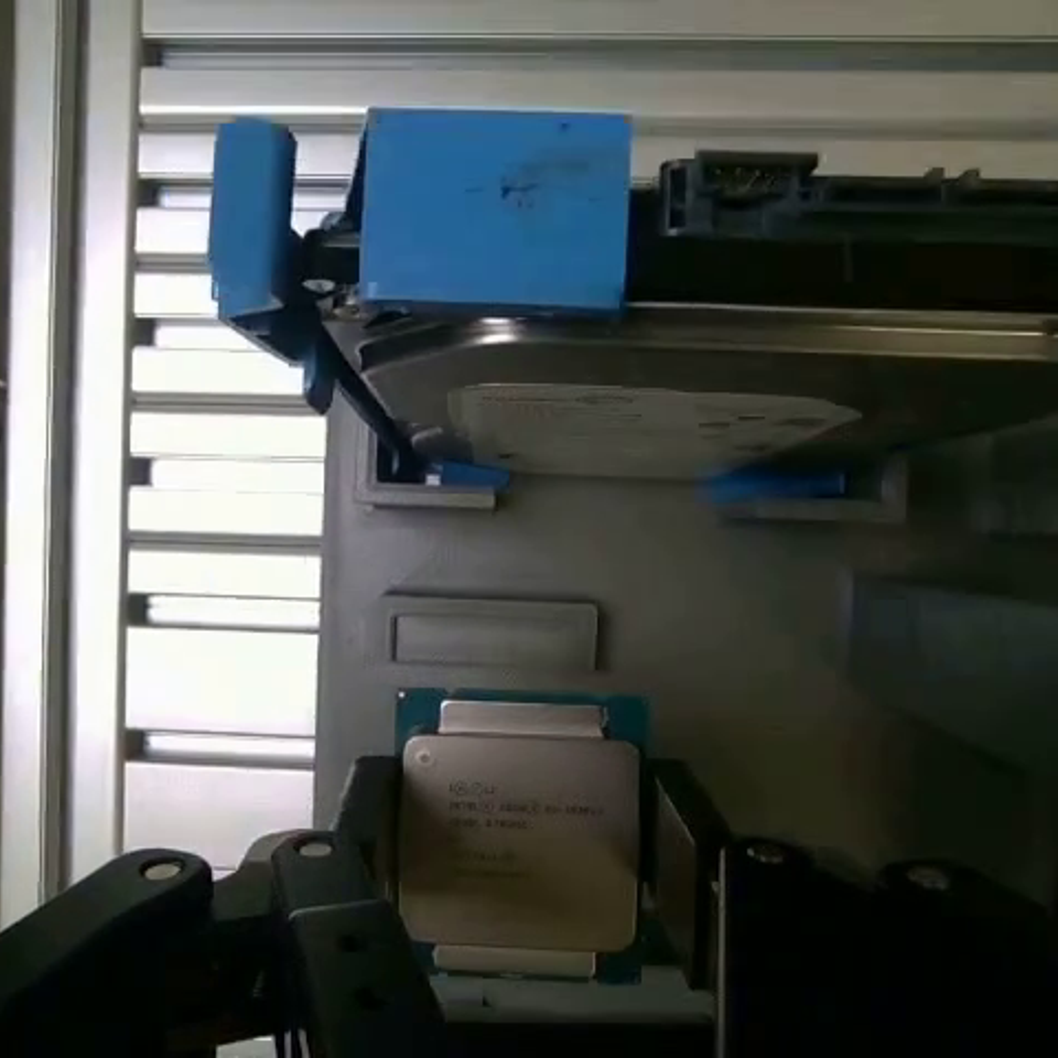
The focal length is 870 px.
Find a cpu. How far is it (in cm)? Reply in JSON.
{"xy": [519, 851], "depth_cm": 13.8}
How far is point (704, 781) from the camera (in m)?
0.235
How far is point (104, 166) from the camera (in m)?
0.252
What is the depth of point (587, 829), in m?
0.137
